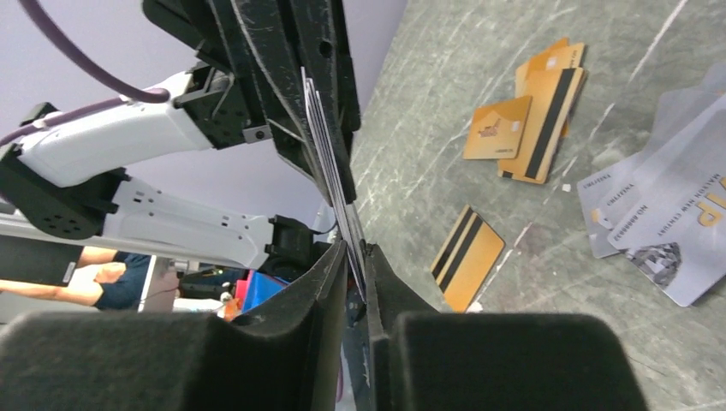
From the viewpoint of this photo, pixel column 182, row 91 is 31.8 cm away.
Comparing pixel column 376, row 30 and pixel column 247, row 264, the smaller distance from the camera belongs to pixel column 247, row 264.
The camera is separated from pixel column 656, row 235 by 19.6 cm.
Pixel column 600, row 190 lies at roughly 23.3 cm from the camera.
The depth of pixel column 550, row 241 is 26.4 cm.
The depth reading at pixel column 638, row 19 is 23.8 cm.
